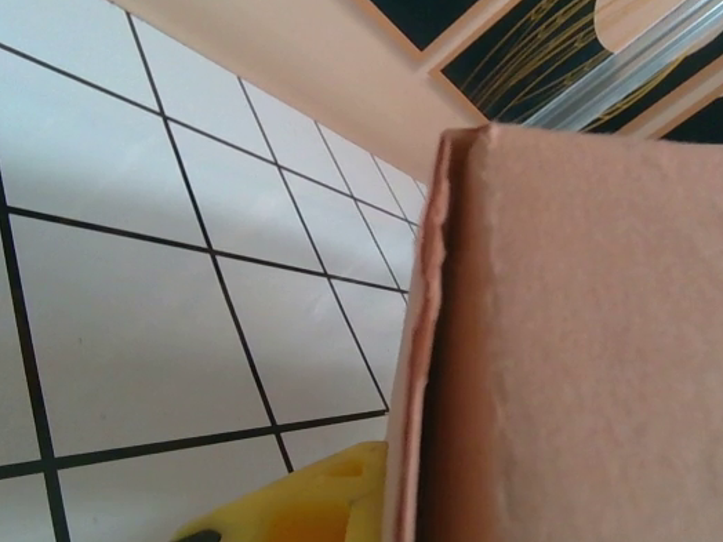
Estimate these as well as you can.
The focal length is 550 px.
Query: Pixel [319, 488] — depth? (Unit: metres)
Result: about 0.075 metres
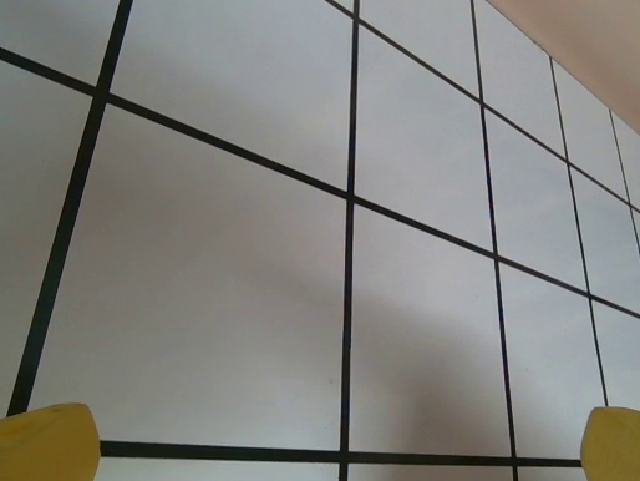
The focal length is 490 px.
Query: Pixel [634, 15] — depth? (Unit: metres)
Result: about 0.388 metres
